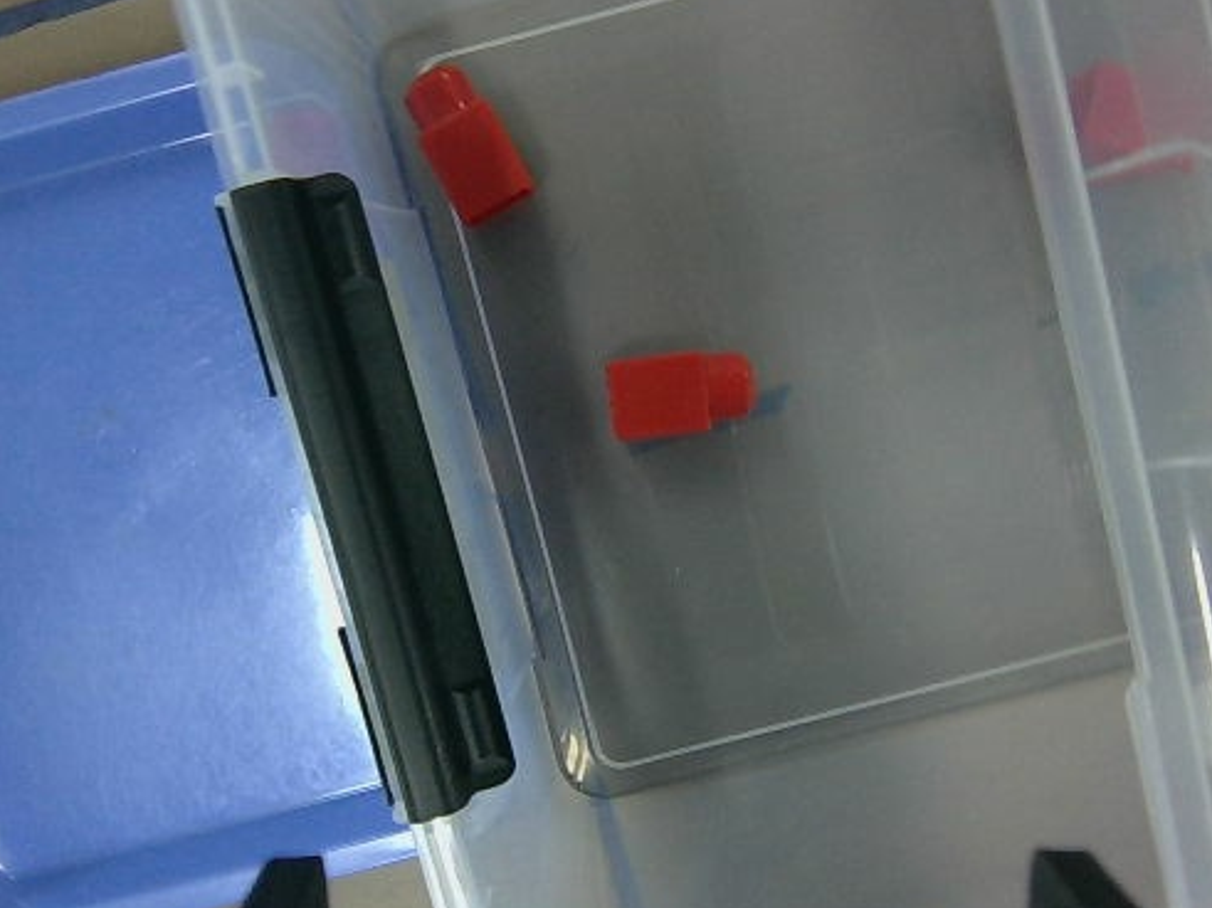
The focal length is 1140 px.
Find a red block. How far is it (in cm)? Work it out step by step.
Pixel: (482, 176)
Opposite edges: (427, 73), (502, 210)
Apparent span = sqrt((502 - 427)^2 + (210 - 73)^2) = 156 px
Real span: about 5.8 cm
Distance = focal length * real span / apparent span = 1140 * 5.8 / 156 = 42.4 cm
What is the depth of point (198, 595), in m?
0.482
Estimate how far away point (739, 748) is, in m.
0.496
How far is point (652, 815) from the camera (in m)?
0.498
